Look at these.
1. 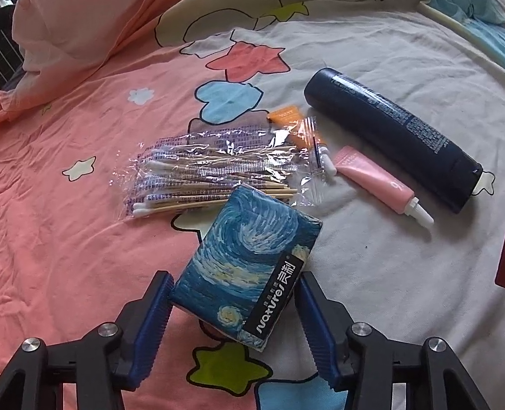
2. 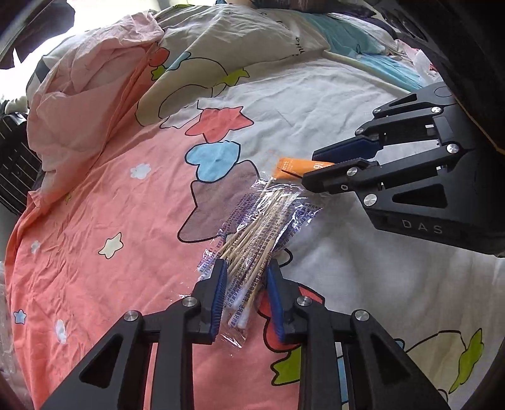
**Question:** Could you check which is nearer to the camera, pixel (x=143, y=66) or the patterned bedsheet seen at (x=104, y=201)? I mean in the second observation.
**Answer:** patterned bedsheet seen at (x=104, y=201)

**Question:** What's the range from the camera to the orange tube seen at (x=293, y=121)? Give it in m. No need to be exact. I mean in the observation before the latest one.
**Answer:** 0.19

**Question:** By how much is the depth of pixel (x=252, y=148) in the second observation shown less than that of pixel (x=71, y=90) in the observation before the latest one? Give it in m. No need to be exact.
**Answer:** 0.10

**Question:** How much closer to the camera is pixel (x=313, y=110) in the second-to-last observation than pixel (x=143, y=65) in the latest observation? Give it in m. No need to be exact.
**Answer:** 0.04

